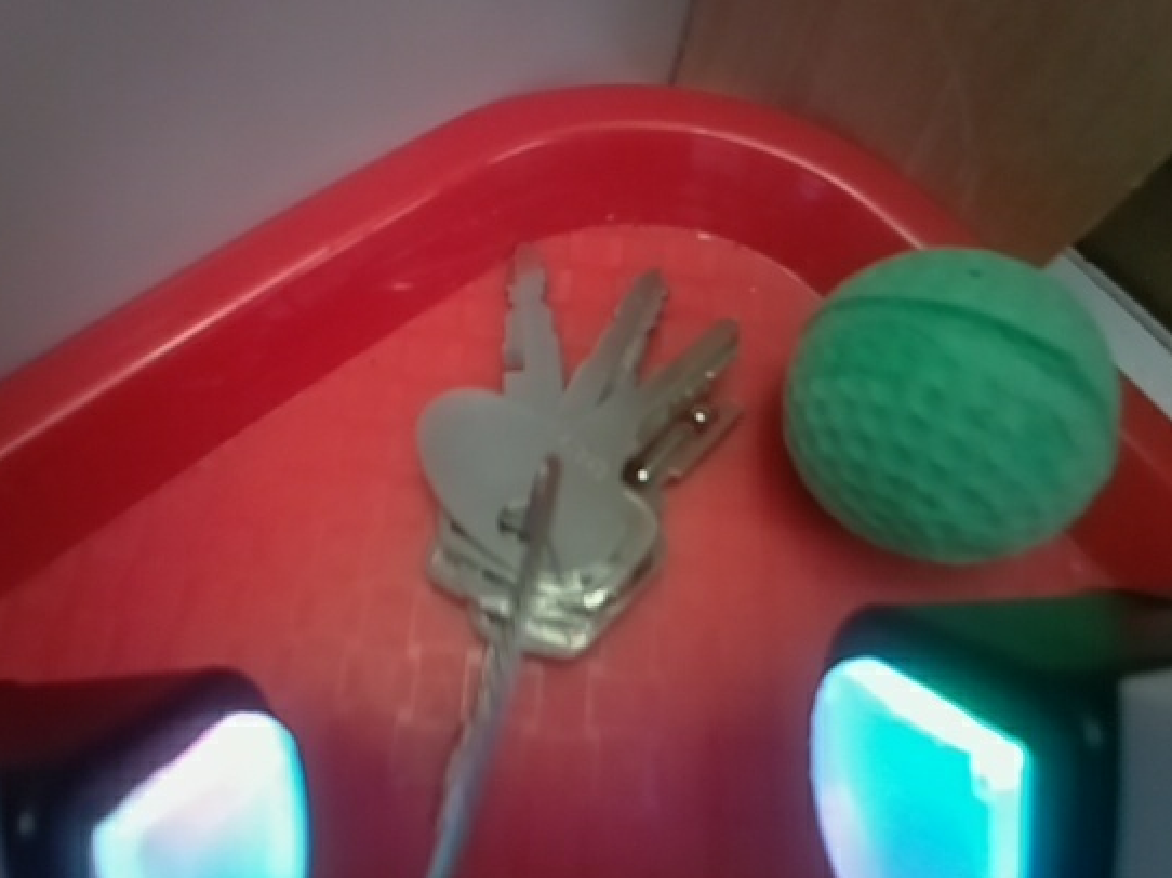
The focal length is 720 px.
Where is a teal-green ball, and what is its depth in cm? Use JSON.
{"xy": [950, 405], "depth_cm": 7.6}
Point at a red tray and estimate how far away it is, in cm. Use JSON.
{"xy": [342, 256], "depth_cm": 10.2}
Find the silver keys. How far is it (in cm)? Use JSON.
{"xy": [545, 483], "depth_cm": 10.1}
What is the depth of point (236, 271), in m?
0.10
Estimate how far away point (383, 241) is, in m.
0.10
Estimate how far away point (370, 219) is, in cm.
10.4
